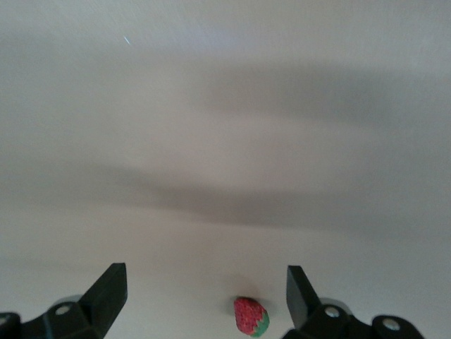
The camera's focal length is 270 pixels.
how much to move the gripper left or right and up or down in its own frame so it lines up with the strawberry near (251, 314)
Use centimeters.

right by 3.6 / down by 9.5

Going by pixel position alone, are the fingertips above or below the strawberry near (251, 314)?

above

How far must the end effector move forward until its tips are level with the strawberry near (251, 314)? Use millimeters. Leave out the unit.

96

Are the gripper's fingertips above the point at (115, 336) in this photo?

yes

